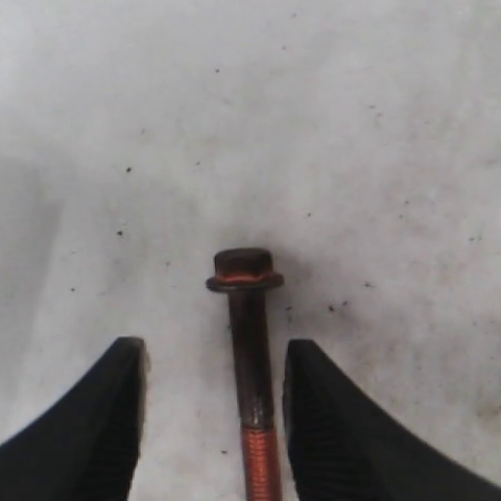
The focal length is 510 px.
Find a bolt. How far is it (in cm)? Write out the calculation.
Position in the image: (249, 333)
Edge pixels: (244, 248), (244, 475)
Apparent size = 475 - 248 = 227 px
Actual size ≈ 6.2 cm
Depth = focal length * actual size / apparent size = 510 * 6.2 / 227 = 13.9 cm
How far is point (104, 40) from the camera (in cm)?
14.7
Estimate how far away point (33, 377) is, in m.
0.153
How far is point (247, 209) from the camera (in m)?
0.145
